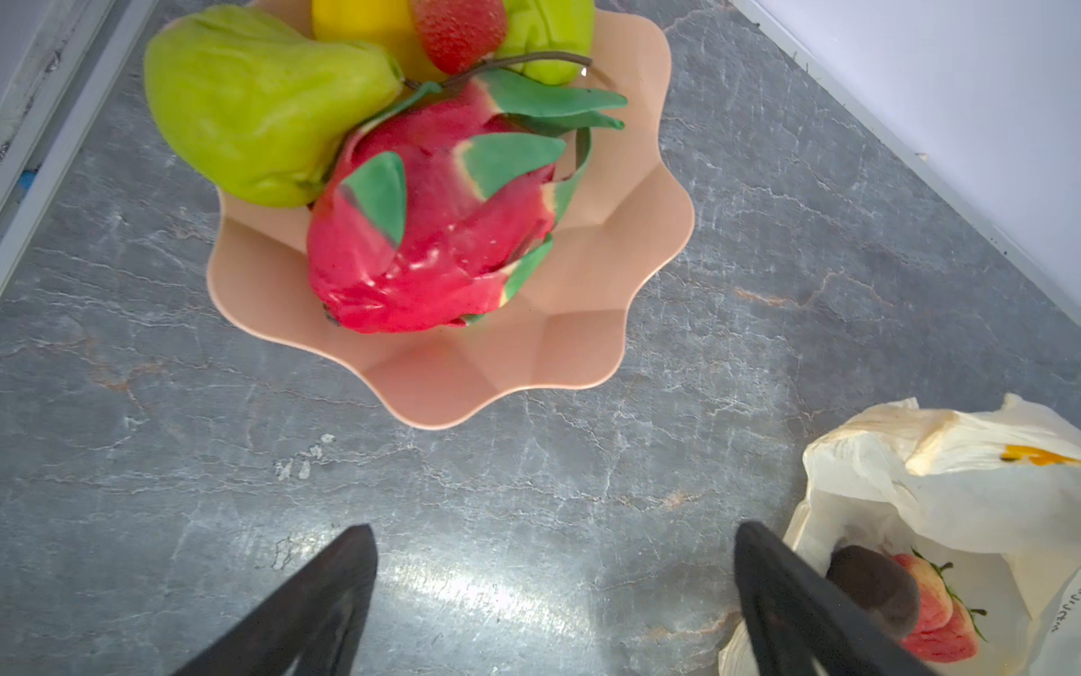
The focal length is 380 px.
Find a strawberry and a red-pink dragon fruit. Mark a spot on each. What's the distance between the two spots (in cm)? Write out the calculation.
Strawberry: at (459, 26), depth ≈ 15.1 cm
Red-pink dragon fruit: at (441, 207), depth ≈ 14.8 cm
Offset across the image ≈ 6.9 cm
Depth offset = 15.1 - 14.8 = 0.3 cm
Straight-line distance = sqrt(offset across the image^2 + depth offset^2) = sqrt(6.9^2 + 0.3^2) = 6.9 cm
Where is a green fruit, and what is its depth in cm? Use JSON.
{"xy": [257, 94], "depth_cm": 13.2}
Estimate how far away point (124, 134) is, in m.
0.20
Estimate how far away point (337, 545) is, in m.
0.08
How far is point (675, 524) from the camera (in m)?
0.31
